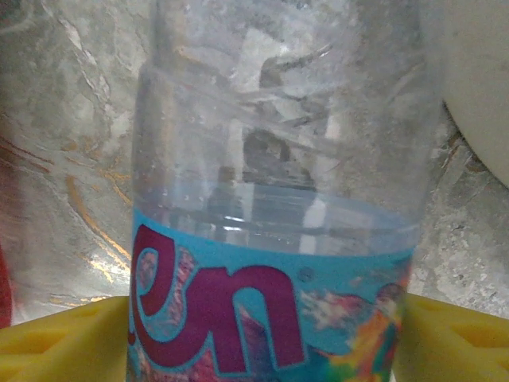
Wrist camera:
Query: In which direction and by how much should the end effector translate sideways to align with the blue label @ [223, 312] in cm?
Result: left by 0.7
